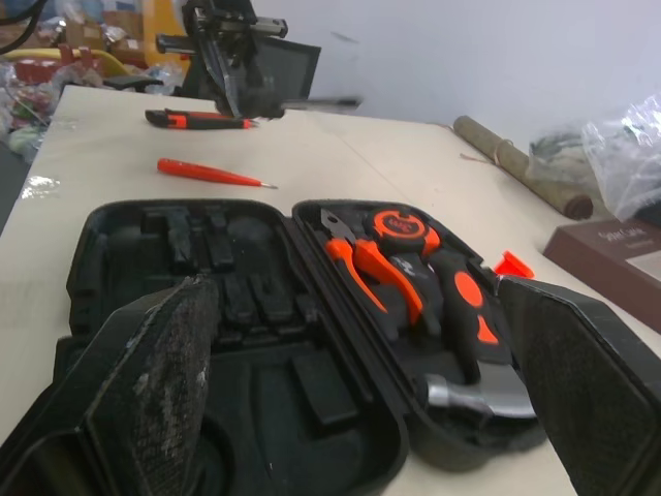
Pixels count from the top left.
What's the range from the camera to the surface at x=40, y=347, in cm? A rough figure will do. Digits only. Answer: 22
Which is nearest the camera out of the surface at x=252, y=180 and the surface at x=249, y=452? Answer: surface at x=249, y=452
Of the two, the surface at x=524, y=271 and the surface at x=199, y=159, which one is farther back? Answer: surface at x=199, y=159
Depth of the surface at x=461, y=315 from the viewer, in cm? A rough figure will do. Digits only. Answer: 26
